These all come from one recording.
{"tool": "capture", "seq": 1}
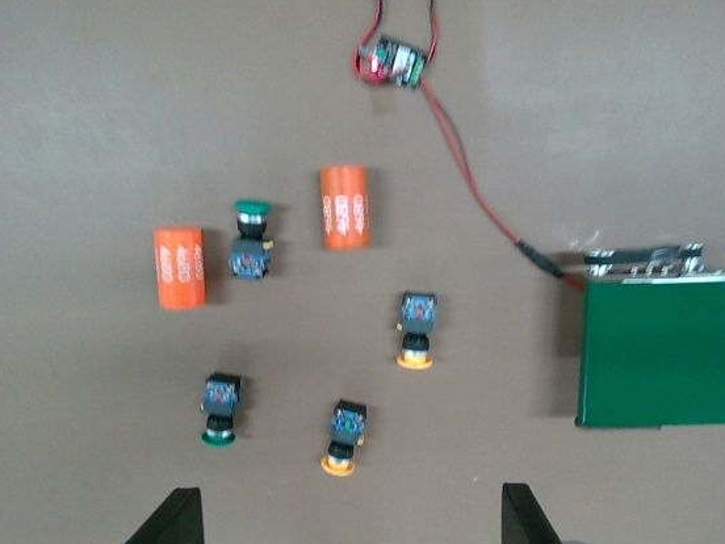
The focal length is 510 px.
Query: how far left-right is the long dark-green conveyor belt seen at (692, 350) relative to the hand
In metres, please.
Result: right by 0.303 m
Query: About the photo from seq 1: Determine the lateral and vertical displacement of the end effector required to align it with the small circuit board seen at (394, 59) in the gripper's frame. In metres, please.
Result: right by 0.016 m, up by 0.269 m
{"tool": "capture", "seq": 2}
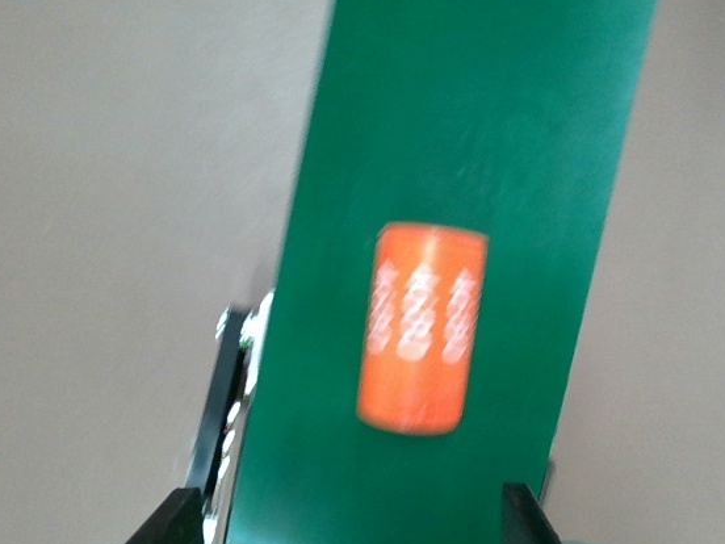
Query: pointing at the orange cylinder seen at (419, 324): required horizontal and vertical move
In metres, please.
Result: right by 0.024 m, up by 0.048 m
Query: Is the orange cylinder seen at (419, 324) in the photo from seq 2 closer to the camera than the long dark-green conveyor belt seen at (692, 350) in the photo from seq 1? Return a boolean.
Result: true
